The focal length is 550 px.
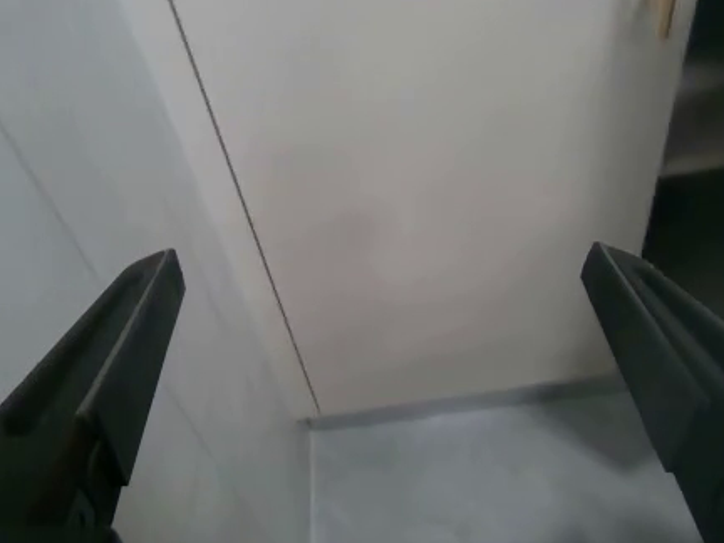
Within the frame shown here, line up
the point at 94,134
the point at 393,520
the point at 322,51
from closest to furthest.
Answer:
the point at 94,134
the point at 322,51
the point at 393,520

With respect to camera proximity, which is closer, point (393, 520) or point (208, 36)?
point (208, 36)

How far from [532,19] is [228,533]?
46.3 centimetres

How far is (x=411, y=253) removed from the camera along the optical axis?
56.8 cm

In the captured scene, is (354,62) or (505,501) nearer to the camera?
(354,62)

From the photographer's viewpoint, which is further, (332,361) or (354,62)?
(332,361)

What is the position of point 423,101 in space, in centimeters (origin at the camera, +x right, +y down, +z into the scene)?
(5.0, -14.0, 45.8)

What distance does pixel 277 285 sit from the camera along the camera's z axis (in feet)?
1.90

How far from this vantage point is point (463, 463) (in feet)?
2.34

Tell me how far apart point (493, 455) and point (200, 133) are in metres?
0.54

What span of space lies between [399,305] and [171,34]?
0.35 meters

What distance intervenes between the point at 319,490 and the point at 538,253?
0.41 meters

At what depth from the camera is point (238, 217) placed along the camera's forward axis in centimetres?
52.0

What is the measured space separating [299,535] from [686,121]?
584mm

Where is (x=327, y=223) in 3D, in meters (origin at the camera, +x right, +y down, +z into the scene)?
(-0.034, -0.046, 0.532)

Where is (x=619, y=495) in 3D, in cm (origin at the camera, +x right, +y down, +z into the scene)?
(31.1, 27.2, 66.0)

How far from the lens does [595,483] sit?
675 millimetres

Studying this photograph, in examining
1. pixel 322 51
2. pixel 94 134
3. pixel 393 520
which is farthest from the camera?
pixel 393 520

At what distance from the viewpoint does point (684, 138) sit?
502 mm

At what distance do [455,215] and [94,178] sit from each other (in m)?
0.33

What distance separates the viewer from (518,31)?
0.43 metres

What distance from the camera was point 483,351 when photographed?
0.68 metres

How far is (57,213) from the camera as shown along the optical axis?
0.27 metres
